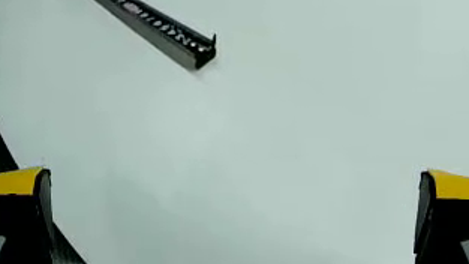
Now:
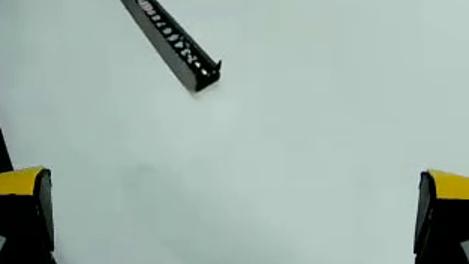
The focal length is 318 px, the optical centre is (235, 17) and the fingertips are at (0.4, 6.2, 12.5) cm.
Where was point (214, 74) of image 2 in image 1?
[211, 50]
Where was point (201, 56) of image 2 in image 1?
[195, 37]
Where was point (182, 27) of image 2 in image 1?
[171, 18]
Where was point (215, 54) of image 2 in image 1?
[207, 33]
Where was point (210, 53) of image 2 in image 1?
[203, 33]
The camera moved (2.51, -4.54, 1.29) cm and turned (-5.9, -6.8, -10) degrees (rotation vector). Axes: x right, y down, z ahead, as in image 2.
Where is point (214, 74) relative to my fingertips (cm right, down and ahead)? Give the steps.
Same point in image 1: (211, 50)
Lens distortion: small
With the camera's turn undone = (211, 50) rotated by (5.9, 6.8, 10) degrees = (246, 16)
Shift in y = 16 - 74 = -58 px
Pixels from centre = 16 - 17 = -1 px
Depth = (focal length × move down - pixels from centre × move ahead) / shift = (318 × (-4.54) - (-1) × 1.29) / (-58) = (-1443.72 - (-1.29)) / (-58) = -1442.43 / (-58) = 24.9 cm
Right of the camera = (x - centre x) × depth / focal length = (214 - 235) × 24.9 / 318 = -1.6 cm
Down from the camera = (y - centre y) × depth / focal length = (74 - 17) × 24.9 / 318 = 4.5 cm
From the fingertips = (right, down, depth) - fingertips = (-1.6, 4.5, 24.9) - (0.4, 6.2, 12.5) = (-2.0, -1.7, 12.4) cm
Between the fingers? no
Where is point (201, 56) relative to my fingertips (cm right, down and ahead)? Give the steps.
Same point in image 1: (195, 37)
Lens distortion: small
With the camera's turn undone = (195, 37) rotated by (5.9, 6.8, 10) degrees = (233, 0)
Shift in y = 0 - 56 = -56 px
Pixels from centre = 0 - 17 = -17 px
Depth = (focal length × move down - pixels from centre × move ahead) / shift = (318 × (-4.54) - (-17) × 1.29) / (-56) = (-1443.72 - (-21.93)) / (-56) = -1421.79 / (-56) = 25.4 cm
Right of the camera = (x - centre x) × depth / focal length = (201 - 235) × 25.4 / 318 = -2.7 cm
Down from the camera = (y - centre y) × depth / focal length = (56 - 17) × 25.4 / 318 = 3.1 cm
From the fingertips = (right, down, depth) - fingertips = (-2.7, 3.1, 25.4) - (0.4, 6.2, 12.5) = (-3.1, -3.1, 12.9) cm
Between the fingers? no
